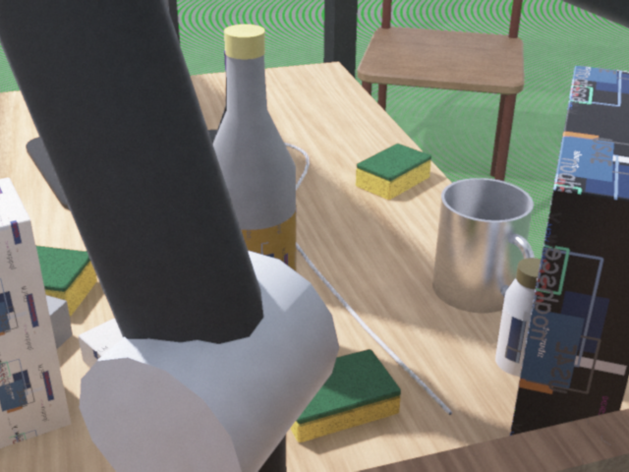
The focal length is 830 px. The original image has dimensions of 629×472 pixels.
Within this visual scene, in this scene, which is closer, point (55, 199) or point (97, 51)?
point (97, 51)

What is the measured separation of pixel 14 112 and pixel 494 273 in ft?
2.607

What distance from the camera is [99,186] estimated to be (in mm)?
379

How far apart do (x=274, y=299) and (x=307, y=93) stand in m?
0.906

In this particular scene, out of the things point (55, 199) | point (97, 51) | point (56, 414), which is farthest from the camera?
point (55, 199)

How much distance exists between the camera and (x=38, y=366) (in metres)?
0.647

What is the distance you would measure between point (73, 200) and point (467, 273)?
0.493 metres

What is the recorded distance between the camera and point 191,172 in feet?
1.278

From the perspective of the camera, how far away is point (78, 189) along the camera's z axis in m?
0.385

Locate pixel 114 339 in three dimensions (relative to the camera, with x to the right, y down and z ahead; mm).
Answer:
(-177, 92, 737)

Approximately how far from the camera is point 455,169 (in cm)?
272.0

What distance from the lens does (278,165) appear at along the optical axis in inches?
25.86

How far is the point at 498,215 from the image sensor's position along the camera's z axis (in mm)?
857

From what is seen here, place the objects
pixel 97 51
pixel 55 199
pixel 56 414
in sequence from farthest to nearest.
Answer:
pixel 55 199 → pixel 56 414 → pixel 97 51

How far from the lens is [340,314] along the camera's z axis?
0.822 meters

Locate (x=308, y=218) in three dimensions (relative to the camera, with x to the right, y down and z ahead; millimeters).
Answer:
(-8, -20, 981)

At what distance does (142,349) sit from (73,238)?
0.570 metres

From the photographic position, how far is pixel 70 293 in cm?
80.6

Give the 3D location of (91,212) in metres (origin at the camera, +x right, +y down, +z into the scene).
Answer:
(-0.103, -0.011, 0.387)

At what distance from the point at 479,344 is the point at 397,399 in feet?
0.428

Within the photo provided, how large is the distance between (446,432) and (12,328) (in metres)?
0.353
